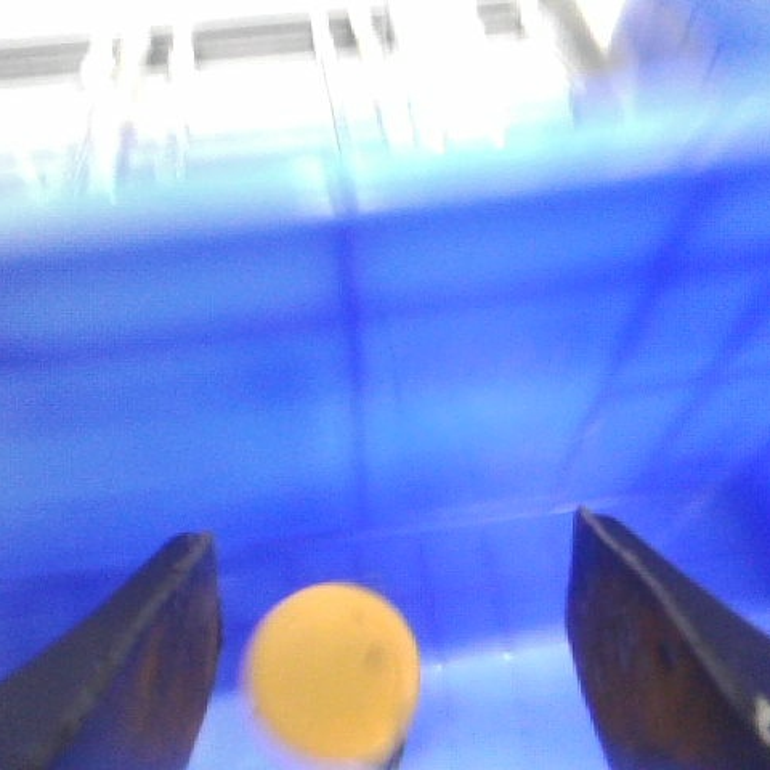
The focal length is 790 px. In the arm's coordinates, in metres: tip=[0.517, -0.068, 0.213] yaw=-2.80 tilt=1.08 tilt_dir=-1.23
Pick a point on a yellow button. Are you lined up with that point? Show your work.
Yellow button: at (334, 661)
Spot straight below the gripper: (396, 745)
Offset right in the picture ≈ -0.014 m
Offset up in the picture ≈ 0.017 m
Picture right, in the arm's axes = (cos(yaw), sin(yaw)) = (cos(-2.80), sin(-2.80)) = (-0.942, -0.335)
Picture up, in the arm's axes = (-sin(yaw), cos(yaw)) = (0.335, -0.942)
Move = offset right · picture right + offset up · picture up = -0.014 · (-0.942, -0.335) + 0.017 · (0.335, -0.942) = (0.019, -0.011) m
New position = tip + move = (0.517, -0.068) + (0.019, -0.011) = (0.536, -0.079) m
Length of the move = √(0.019² + (-0.011)²) = 0.022 m
Lined up (within 0.02 m)? 0.022 ≥ 0.02, so no
